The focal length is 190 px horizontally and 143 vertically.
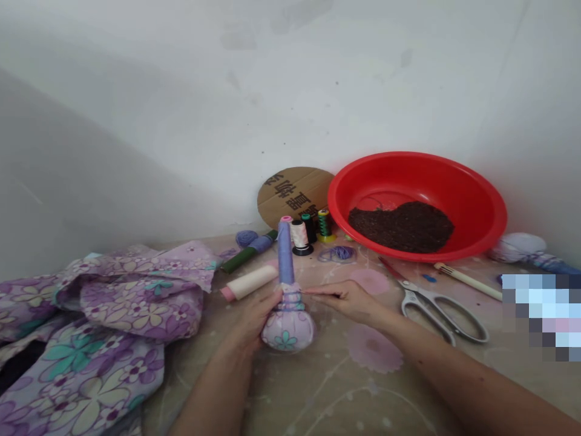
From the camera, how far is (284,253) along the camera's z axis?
0.367 metres

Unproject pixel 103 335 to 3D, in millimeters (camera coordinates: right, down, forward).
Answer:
(-280, 233, 290)

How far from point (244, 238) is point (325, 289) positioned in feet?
1.130

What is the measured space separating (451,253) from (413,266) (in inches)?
3.33

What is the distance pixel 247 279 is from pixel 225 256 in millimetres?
193

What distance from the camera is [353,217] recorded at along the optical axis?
570 mm

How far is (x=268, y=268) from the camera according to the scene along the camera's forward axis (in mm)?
443

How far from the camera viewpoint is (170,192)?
1.990ft

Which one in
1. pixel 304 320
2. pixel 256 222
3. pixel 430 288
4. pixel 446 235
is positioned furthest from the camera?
pixel 256 222

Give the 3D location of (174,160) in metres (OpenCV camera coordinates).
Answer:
(-0.352, -0.233, 0.577)

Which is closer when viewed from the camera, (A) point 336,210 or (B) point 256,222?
(A) point 336,210

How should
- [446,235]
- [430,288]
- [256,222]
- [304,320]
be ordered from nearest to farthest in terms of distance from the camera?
[304,320] < [430,288] < [446,235] < [256,222]

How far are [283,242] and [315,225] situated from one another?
219mm

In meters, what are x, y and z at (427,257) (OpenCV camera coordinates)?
(0.284, 0.111, 0.390)

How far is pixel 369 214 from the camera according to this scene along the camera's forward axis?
57.1cm

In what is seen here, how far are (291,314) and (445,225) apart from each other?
51.1 cm

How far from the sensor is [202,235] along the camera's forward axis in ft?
2.136

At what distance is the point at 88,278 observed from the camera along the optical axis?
1.166 ft

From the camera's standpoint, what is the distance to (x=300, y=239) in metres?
0.510

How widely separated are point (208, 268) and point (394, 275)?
421 mm

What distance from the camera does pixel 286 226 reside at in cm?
40.4
